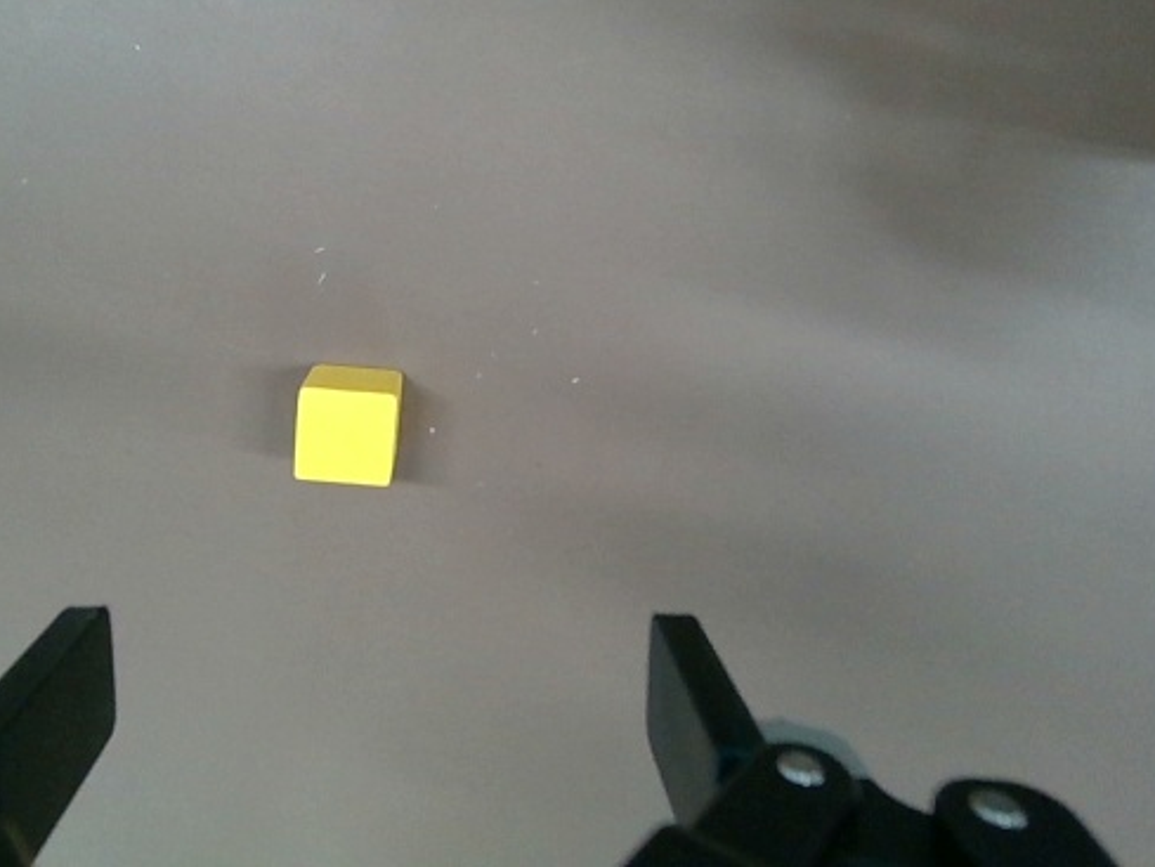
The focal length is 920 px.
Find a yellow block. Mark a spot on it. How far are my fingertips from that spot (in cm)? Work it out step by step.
Where the fingertips would meet: pixel (389, 636), depth ≈ 16.4 cm
Yellow block: pixel (346, 405), depth ≈ 45.9 cm
Ahead = object depth − fingertip depth = 45.9 − 16.4 = 29.5 cm
Right of the fingertips ≈ -4.1 cm
Down from the fingertips ≈ -0.9 cm
Straight-line distance = √(ahead² + right² + down²) = √(29.5² + (-4.1)² + (-0.9)²) = 29.8 cm
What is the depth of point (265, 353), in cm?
50.6
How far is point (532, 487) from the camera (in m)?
0.515
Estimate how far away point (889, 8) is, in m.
0.459
